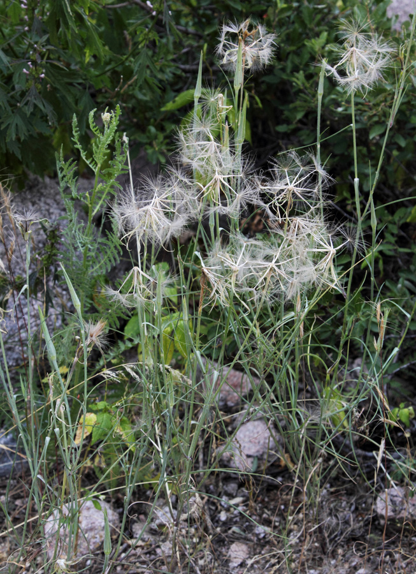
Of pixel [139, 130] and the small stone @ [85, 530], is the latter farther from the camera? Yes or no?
no
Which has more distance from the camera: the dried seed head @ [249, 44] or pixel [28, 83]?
My answer is pixel [28, 83].
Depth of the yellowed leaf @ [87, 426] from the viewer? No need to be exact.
About 111 cm.
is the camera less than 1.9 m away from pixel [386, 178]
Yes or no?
yes
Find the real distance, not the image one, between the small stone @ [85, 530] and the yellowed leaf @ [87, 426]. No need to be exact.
The distance is about 15 cm.
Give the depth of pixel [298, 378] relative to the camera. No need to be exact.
It's about 100 cm away.
